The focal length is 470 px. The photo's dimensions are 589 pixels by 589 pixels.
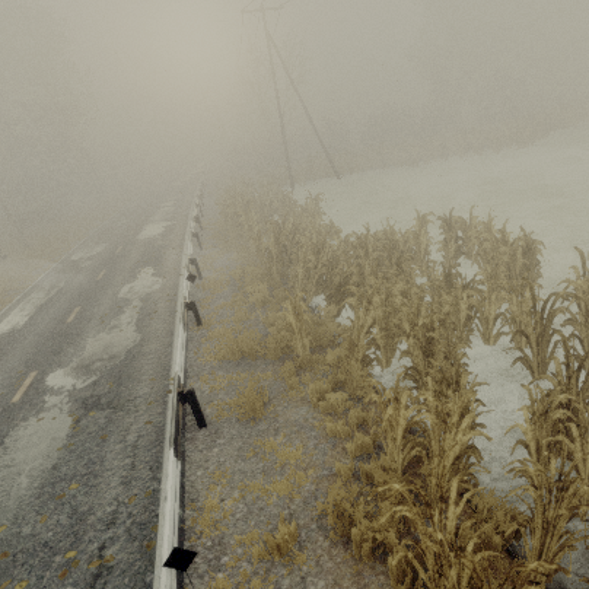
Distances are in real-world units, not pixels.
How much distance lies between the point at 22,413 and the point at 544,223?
17331 millimetres

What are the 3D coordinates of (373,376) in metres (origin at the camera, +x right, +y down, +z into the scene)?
(1.69, 1.73, 9.59)

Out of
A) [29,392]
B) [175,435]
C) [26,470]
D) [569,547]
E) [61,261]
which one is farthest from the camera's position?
[61,261]

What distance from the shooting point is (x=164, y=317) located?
14589 mm

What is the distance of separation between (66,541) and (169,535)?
85.4 inches

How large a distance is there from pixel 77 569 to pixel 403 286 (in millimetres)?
7103

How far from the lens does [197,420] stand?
868 cm

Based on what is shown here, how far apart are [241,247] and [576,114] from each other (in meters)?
31.0

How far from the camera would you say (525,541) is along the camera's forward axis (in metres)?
4.75

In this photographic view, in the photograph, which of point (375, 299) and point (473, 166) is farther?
point (473, 166)

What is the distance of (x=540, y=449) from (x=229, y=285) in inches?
492

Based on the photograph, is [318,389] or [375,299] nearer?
[318,389]

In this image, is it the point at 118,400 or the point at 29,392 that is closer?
the point at 118,400

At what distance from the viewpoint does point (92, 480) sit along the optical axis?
308 inches

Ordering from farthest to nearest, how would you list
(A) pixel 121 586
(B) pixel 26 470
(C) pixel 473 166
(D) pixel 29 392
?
(C) pixel 473 166, (D) pixel 29 392, (B) pixel 26 470, (A) pixel 121 586

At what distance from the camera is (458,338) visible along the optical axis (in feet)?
31.4

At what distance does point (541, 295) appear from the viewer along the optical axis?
457 inches

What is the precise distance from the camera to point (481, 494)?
17.9 feet

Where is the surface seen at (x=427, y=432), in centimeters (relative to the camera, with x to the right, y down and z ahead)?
(207, 213, 699)

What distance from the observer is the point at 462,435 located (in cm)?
595
